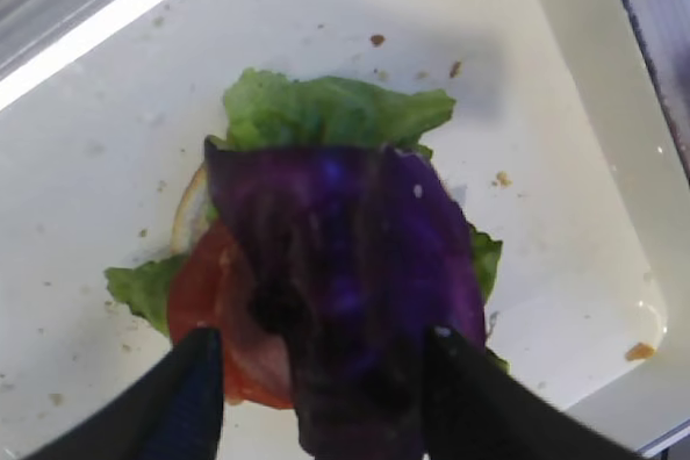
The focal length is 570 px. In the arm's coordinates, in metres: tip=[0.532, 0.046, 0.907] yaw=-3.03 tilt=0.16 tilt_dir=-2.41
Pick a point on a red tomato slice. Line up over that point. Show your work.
Red tomato slice: pixel (208, 295)
Where the gripper would land: (324, 368)
Gap right in the picture ~ -0.026 m
Gap up in the picture ~ 0.006 m
Picture right, in the arm's axes = (cos(yaw), sin(yaw)) = (cos(-3.03), sin(-3.03)) = (-0.994, -0.111)
Picture up, in the arm's axes = (-sin(yaw), cos(yaw)) = (0.111, -0.994)
Move = gap right * picture right + gap up * picture up = -0.026 * (-0.994, -0.111) + 0.006 * (0.111, -0.994) = (0.027, -0.003) m
Target = tip + move = (0.532, 0.046) + (0.027, -0.003) = (0.559, 0.043) m
Length of the move = sqrt(0.027**2 + (-0.003)**2) = 0.027 m
Already lined up (within 0.02 m)? 0.027 >= 0.02, so no
